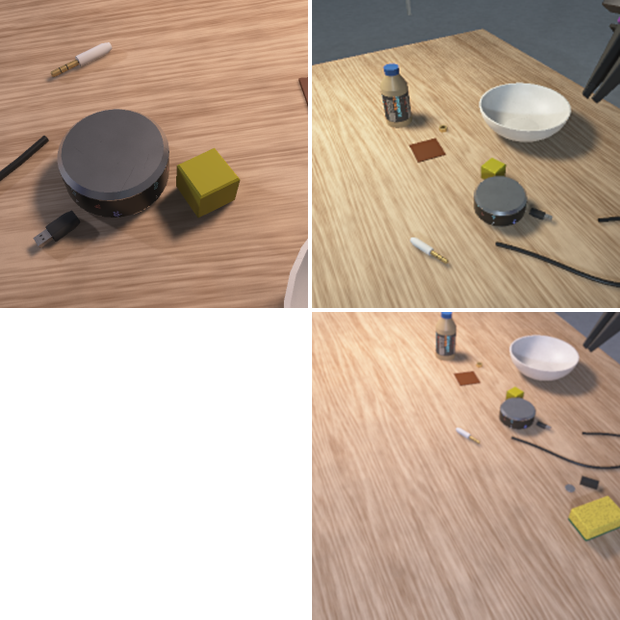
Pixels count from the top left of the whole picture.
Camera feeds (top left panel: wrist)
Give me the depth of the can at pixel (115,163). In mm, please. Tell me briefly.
Somewhere near 296 mm.
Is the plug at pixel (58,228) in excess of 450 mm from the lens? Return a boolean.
false
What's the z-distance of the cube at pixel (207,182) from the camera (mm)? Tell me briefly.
Around 289 mm.
